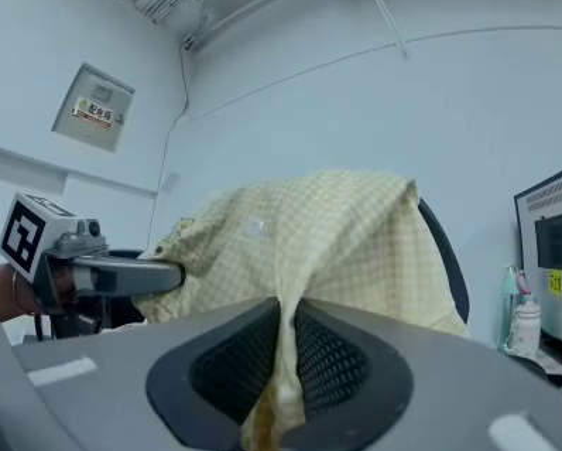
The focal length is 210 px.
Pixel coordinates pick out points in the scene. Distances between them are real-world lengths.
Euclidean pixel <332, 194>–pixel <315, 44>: 147.6 centimetres
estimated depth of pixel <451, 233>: 68.7 centimetres
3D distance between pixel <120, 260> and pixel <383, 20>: 159.8 centimetres
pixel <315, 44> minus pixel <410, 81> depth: 28.2 centimetres
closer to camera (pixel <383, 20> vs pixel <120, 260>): pixel <120, 260>
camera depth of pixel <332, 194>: 13.0 centimetres
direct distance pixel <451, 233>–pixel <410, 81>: 72.7 centimetres
